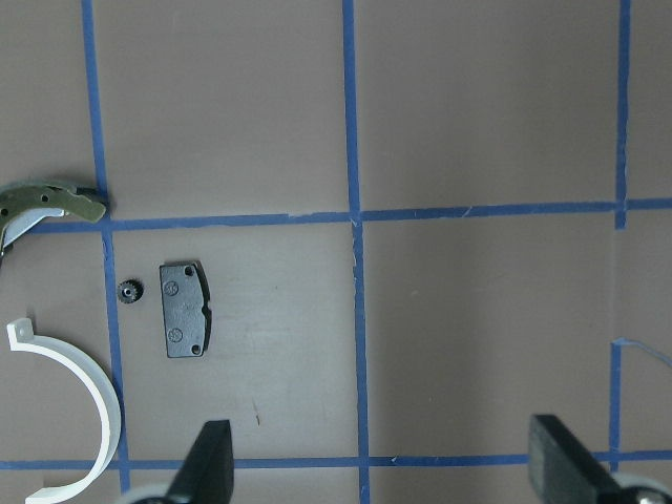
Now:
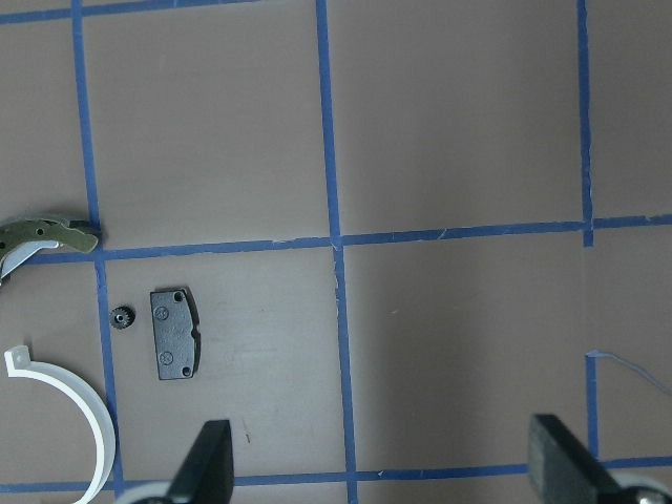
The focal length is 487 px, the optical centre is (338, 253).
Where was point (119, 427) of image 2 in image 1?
[125, 406]
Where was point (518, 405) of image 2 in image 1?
[539, 393]
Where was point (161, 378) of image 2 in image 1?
[169, 356]
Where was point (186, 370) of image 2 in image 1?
[195, 348]
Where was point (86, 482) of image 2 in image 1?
[91, 461]
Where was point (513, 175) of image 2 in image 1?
[545, 152]
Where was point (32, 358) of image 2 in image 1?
[35, 332]
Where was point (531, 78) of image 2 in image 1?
[568, 48]
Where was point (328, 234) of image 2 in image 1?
[347, 209]
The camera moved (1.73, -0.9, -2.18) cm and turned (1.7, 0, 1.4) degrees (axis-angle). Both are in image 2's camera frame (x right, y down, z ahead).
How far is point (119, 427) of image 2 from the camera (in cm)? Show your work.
Same point in image 1: (125, 406)
Lens distortion: small
Corrected for the turn = (125, 406) rotated by (-1.7, 0, -1.4) degrees = (127, 427)
Disparity in x = 127 - 119 = 8 px, too small to triangulate
Depth: about 49.8 cm
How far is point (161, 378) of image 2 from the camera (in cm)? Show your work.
Same point in image 1: (169, 356)
Lens distortion: small
Corrected for the turn = (169, 356) rotated by (-1.7, 0, -1.4) degrees = (171, 375)
Disparity in x = 171 - 161 = 10 px
Pixels from centre = 171 - 338 = -167 px
Depth = (focal length * move right - pixels from centre * move ahead) / disparity = (487 * 1.73 - (-167) * (-2.18)) / 10 = (842.51 - 364.06) / 10 = 478.45 / 10 = 47.8 cm
